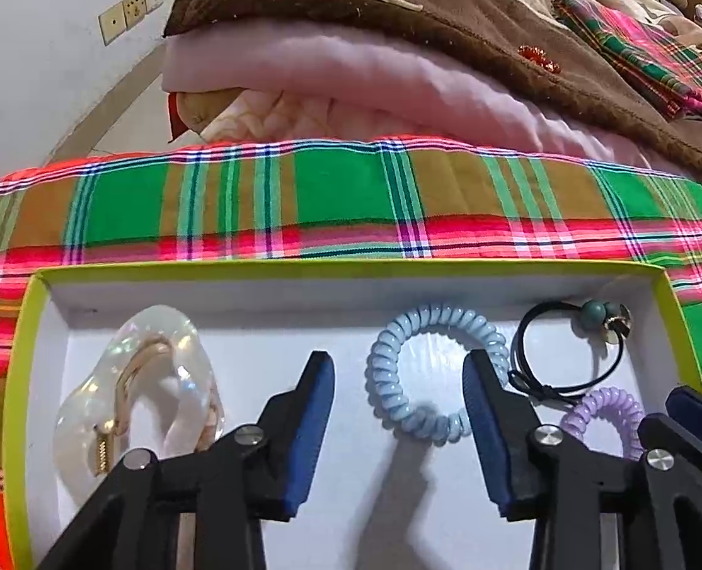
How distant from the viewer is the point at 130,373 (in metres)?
0.103

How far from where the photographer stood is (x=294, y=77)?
0.931 ft

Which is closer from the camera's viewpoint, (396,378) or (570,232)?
(396,378)

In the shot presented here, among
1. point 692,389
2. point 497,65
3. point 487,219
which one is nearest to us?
point 692,389

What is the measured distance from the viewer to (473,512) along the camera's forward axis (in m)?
0.122

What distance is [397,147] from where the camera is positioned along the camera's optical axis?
0.193 metres

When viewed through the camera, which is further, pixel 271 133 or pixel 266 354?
pixel 271 133

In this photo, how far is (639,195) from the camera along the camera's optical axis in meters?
0.207

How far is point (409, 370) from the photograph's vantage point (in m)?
0.145

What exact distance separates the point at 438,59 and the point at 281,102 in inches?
5.61

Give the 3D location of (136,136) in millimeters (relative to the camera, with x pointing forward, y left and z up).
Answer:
(838, 565, 366)

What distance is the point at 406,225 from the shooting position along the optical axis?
0.572 feet

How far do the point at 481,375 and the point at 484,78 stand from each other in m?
0.284

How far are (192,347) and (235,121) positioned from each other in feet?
0.888

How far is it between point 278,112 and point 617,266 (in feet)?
0.975

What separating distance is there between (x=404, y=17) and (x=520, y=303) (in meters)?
0.248

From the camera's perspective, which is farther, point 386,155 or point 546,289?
point 386,155

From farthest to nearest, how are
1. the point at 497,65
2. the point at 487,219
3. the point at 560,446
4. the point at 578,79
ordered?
the point at 578,79
the point at 497,65
the point at 487,219
the point at 560,446

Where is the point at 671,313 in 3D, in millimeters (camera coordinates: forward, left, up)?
(136, -149, -16)

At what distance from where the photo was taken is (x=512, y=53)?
0.294m

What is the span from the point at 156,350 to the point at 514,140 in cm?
31.8

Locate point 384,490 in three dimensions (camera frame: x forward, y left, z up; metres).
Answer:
(0.124, -0.010, -0.074)

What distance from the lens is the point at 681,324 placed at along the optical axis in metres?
0.130
